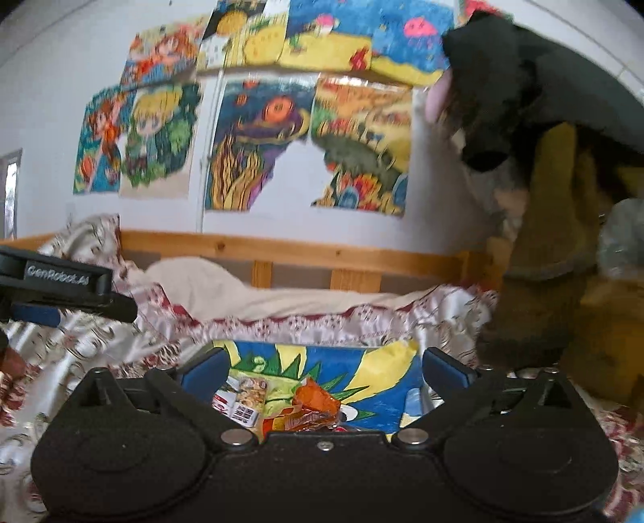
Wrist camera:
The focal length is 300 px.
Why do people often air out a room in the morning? Opening the windows lets stale, damp air out and fresh air in.
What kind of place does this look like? A bedroom, over a bed
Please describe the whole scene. A black gripper reaches over a bed with patterned, shiny bedding, where some wrappers lie on a brightly coloured picture. Colourful paintings are stuck to the white wall behind a wooden rail. Dark and brownish clothes or fabric are piled up on the right, and part of another device is visible on the left.
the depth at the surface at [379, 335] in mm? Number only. 554
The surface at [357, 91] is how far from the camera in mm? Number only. 683
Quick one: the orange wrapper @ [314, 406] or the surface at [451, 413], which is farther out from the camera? orange wrapper @ [314, 406]
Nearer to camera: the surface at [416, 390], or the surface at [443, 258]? surface at [416, 390]
